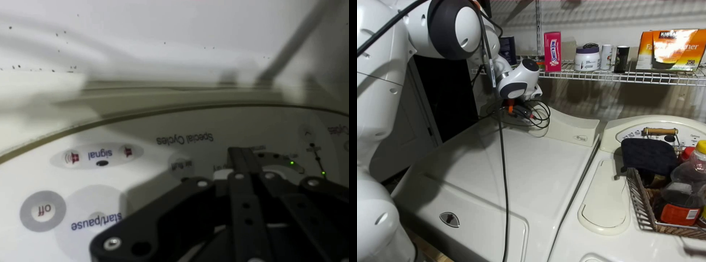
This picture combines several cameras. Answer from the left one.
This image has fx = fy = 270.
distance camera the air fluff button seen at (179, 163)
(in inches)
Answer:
Approximately 6.5 in.
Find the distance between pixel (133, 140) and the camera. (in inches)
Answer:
6.3 in or so.
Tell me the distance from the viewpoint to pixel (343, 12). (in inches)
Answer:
8.5 in, roughly.
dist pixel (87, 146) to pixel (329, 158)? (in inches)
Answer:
Looks like 7.7 in.
